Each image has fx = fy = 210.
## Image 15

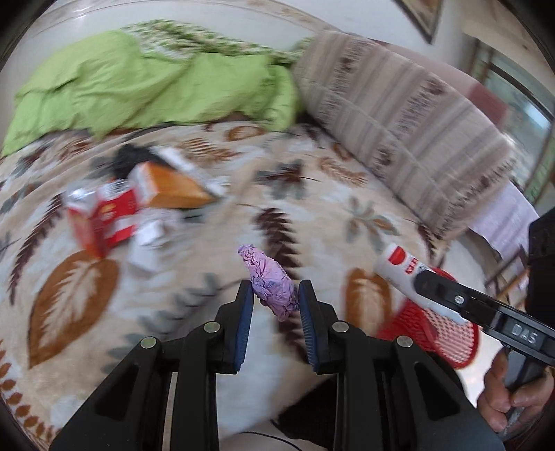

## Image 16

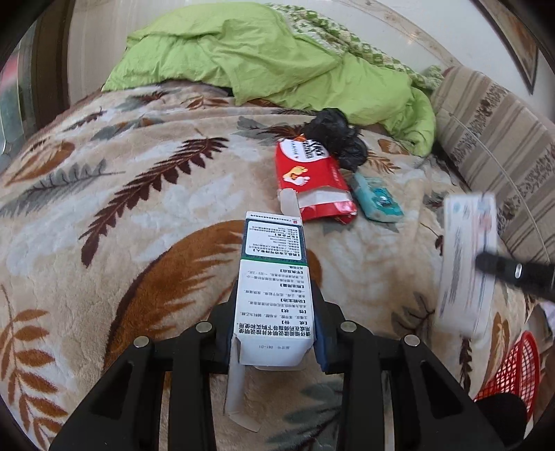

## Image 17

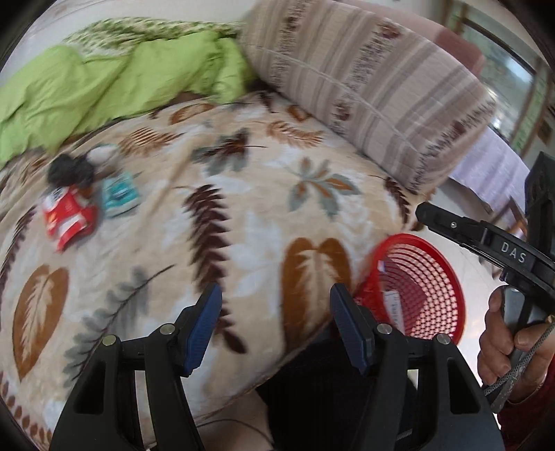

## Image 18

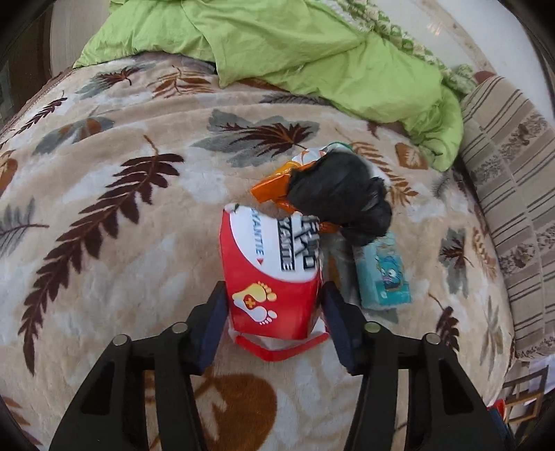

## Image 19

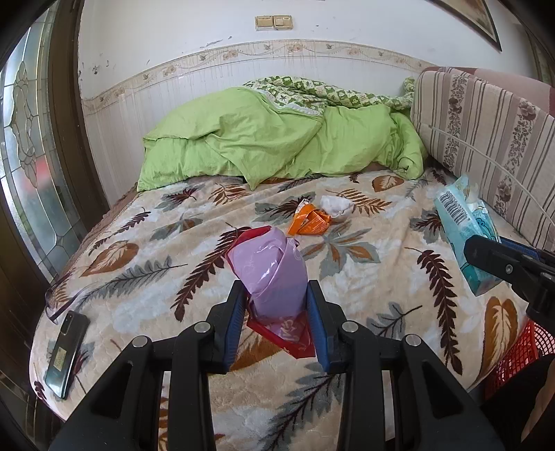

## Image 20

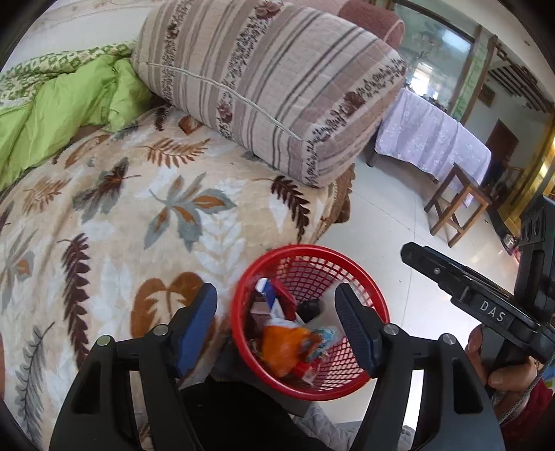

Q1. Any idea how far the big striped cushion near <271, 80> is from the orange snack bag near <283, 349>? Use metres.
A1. I'd say 0.414 metres.

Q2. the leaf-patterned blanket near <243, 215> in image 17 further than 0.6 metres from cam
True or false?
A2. False

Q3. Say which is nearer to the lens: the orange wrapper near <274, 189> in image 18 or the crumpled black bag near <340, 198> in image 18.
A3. The crumpled black bag is nearer the lens.

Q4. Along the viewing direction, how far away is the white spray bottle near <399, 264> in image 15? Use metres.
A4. The camera is 0.143 metres from the white spray bottle near <399, 264> in image 15.

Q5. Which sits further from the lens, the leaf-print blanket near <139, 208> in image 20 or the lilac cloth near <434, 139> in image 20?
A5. The lilac cloth is deeper.

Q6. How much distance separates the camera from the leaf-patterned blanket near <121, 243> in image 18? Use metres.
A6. It's about 0.126 metres away.

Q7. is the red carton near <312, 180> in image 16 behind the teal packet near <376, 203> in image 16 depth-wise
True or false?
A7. False

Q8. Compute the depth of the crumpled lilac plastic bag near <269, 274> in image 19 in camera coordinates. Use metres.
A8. About 0.099 metres.

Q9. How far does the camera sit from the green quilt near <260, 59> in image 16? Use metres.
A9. The camera is 0.383 metres from the green quilt near <260, 59> in image 16.

